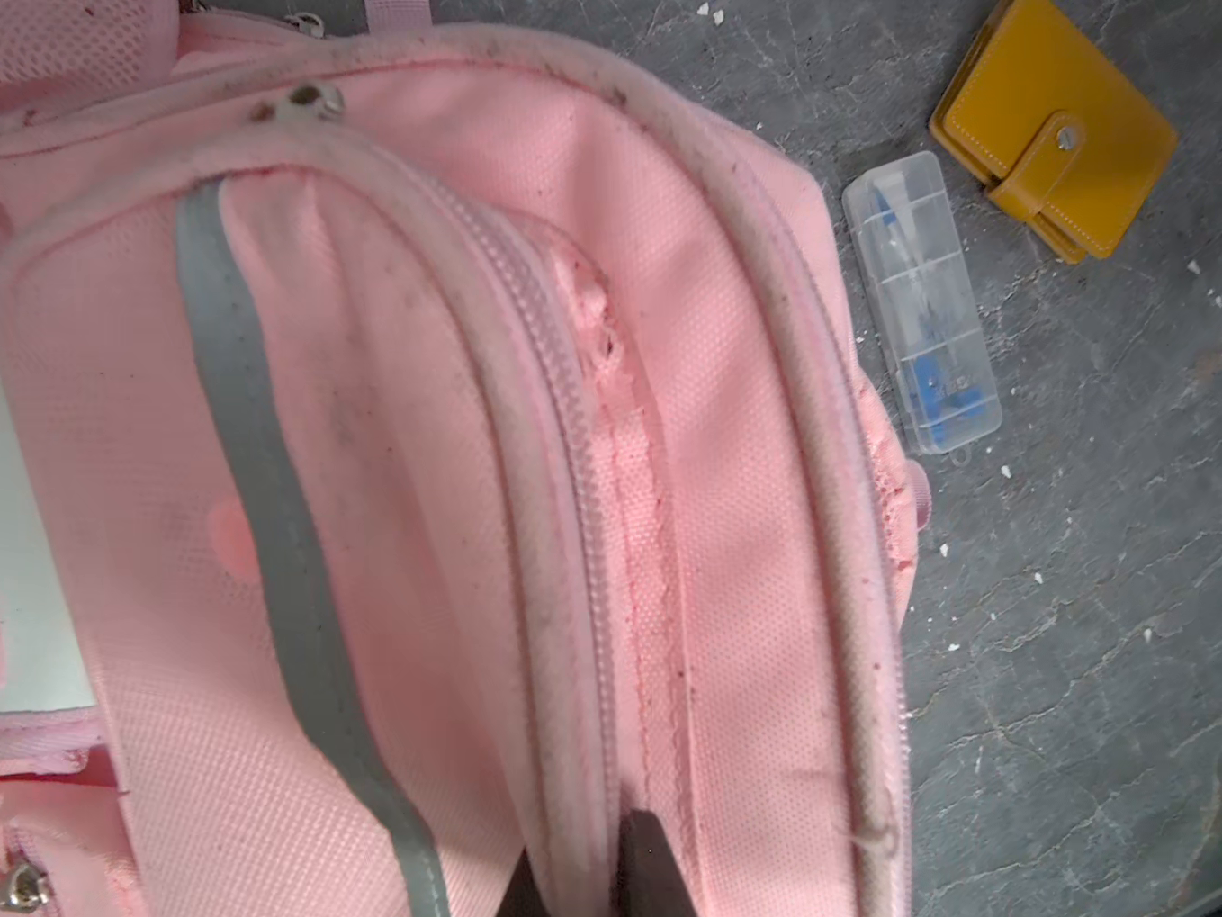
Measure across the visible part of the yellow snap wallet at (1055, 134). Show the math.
True size ≈ 11.1 cm
Opposite edges: (970, 49), (1136, 215)
Size in pixels = √((1136 − 970)² + (215 − 49)²) = 235 px
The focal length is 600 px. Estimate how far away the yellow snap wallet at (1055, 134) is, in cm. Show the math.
Depth = focal length × true size ÷ size in pixels = 600 × 11.1 ÷ 235 = 28.3 cm
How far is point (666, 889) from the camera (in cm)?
7.4
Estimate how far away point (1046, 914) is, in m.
0.33
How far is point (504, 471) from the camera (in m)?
0.08
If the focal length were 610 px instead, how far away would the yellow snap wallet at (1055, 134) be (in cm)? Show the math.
Depth = focal length × true size ÷ size in pixels = 610 × 11.1 ÷ 235 = 28.8 cm
